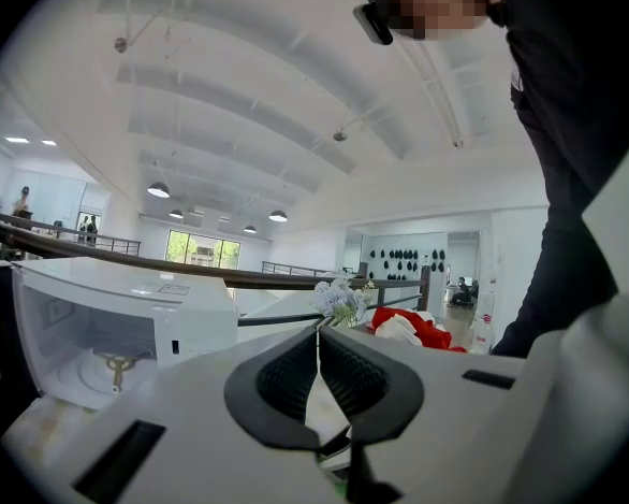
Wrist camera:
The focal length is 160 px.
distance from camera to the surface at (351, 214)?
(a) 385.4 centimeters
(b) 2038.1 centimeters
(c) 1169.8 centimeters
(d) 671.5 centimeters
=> a
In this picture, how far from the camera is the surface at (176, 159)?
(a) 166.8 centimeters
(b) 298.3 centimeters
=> b
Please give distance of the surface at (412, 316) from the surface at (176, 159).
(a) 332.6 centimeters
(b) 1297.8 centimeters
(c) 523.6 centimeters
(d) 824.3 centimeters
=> c
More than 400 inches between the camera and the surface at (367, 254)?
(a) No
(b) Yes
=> a
